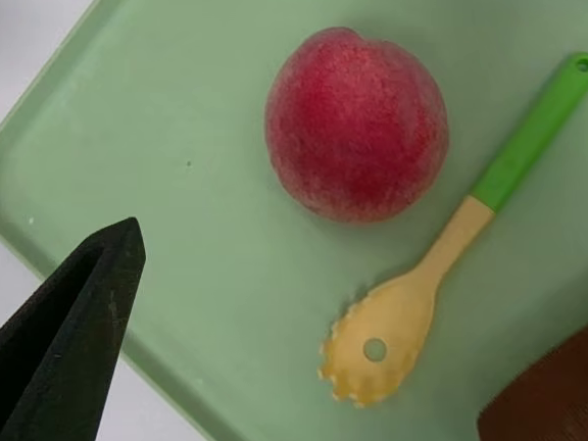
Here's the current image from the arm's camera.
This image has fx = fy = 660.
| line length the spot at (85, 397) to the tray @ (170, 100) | 25.6 cm |
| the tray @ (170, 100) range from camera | 33.3 cm |
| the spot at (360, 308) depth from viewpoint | 27.7 cm |
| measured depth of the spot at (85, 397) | 9.2 cm |
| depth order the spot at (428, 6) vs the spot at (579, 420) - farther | The spot at (428, 6) |
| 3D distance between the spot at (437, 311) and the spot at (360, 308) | 3.3 cm |
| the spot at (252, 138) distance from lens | 31.8 cm |
